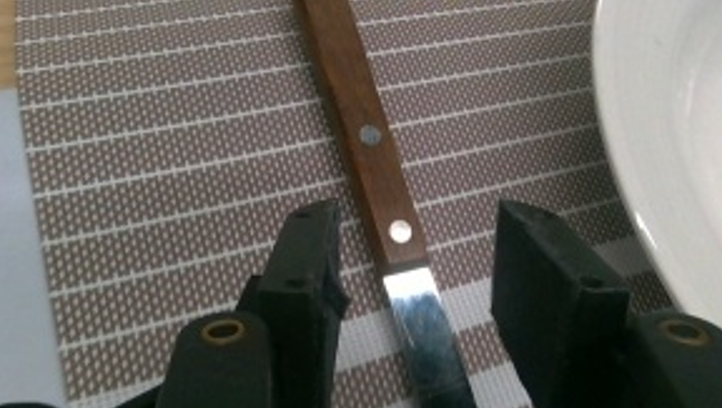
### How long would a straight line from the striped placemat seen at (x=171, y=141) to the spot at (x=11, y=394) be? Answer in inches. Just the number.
2.8

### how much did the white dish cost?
can't tell from the photo

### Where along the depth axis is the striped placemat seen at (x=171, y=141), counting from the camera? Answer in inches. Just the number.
5.7

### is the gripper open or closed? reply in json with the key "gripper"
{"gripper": "open"}

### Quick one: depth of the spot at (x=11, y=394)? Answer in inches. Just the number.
4.5

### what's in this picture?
a utensil with a wooden handle and a shiny metal blade or shaft lies on a brown and white striped placemat beside a white dish, with the dark fingers of a gripper on either side of it.

